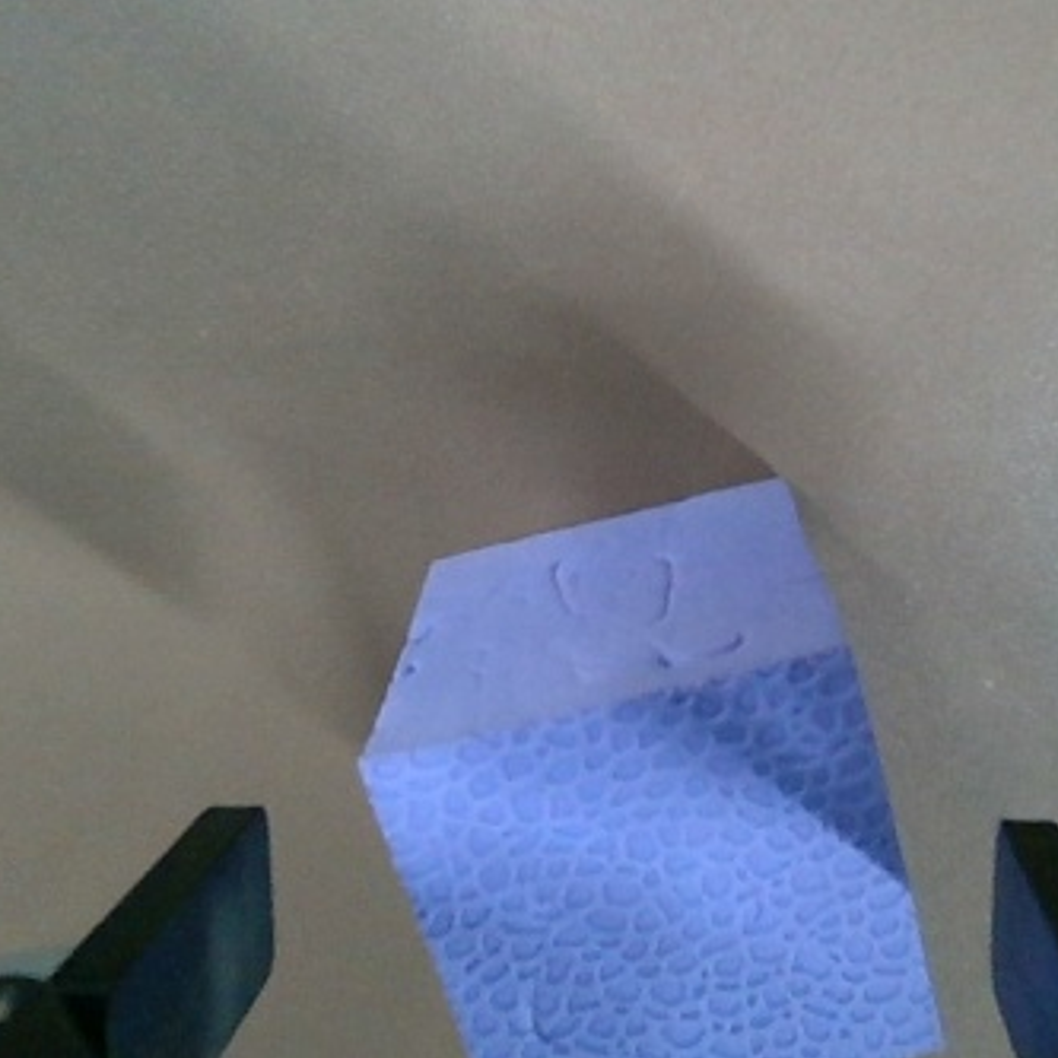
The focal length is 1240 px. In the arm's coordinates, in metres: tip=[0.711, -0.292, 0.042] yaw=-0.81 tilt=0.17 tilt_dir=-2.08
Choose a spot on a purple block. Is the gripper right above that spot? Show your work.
Purple block: pixel (627, 789)
Where the gripper would land: (634, 879)
Error right in the picture ≈ 0.000 m
Error up in the picture ≈ 0.022 m
Picture right, in the arm's axes = (cos(yaw), sin(yaw)) = (cos(-0.81), sin(-0.81)) = (0.689, -0.724)
Picture up, in the arm's axes = (-sin(yaw), cos(yaw)) = (0.724, 0.689)
Move = error right × picture right + error up × picture up = 0.000 × (0.689, -0.724) + 0.022 × (0.724, 0.689) = (0.016, 0.015) m
New position = tip + move = (0.711, -0.292) + (0.016, 0.015) = (0.727, -0.277) m
Length of the move = √(0.016² + 0.015²) = 0.022 m
Lined up (within 0.02 m)? 0.022 ≥ 0.02, so no
